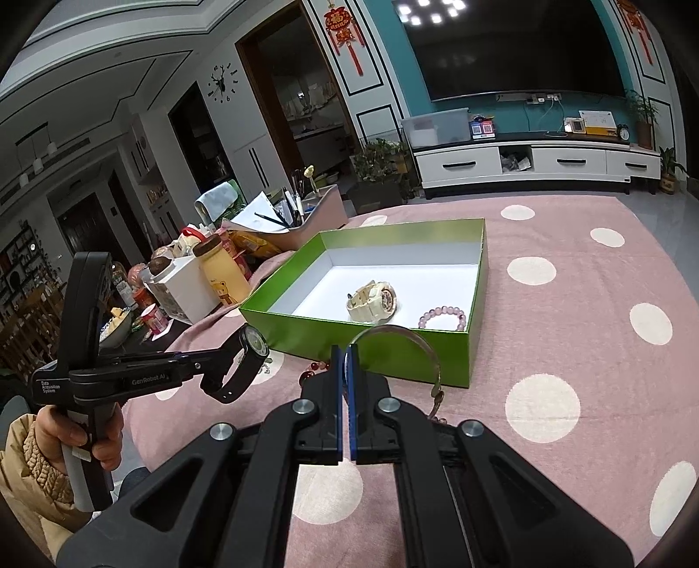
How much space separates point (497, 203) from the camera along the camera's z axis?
49.3 cm

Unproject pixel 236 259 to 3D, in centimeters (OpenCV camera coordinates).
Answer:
(-24.6, -5.5, 56.8)

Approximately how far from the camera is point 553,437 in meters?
0.14

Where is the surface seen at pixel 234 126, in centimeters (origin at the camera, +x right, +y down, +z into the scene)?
(-124.9, -177.4, 246.9)

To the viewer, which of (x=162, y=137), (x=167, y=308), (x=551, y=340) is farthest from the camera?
(x=162, y=137)

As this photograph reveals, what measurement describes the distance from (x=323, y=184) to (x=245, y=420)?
11.200 ft

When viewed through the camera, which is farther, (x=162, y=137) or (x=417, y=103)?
(x=162, y=137)

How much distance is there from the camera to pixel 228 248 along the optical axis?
55.5 cm

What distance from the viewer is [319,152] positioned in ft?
10.71

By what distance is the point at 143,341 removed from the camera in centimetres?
53.4

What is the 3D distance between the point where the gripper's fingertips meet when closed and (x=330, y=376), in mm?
29

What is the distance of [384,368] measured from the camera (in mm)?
252

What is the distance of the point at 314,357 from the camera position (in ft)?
1.01

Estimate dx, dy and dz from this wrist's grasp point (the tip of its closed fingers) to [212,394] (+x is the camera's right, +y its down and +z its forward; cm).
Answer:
(-11.0, 5.4, 6.0)

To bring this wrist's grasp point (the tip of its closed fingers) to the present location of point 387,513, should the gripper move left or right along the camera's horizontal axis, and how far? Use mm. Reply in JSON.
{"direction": "right", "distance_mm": 30}

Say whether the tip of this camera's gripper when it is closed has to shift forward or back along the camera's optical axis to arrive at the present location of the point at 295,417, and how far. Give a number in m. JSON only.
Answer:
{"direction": "back", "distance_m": 0.055}

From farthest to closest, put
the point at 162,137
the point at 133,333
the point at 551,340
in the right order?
the point at 162,137, the point at 133,333, the point at 551,340

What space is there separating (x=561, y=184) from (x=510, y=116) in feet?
2.04

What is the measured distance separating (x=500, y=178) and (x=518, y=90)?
2.389ft

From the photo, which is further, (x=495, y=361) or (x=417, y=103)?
(x=417, y=103)

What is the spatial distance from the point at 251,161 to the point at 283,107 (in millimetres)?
1547

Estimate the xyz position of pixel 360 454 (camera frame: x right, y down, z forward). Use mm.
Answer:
(4, 49, 66)

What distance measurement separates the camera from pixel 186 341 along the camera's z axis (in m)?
0.43

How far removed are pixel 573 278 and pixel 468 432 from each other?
327 millimetres

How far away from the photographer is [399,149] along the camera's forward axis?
184.1cm

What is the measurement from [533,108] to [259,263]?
210.3 cm

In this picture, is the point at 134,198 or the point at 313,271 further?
the point at 134,198
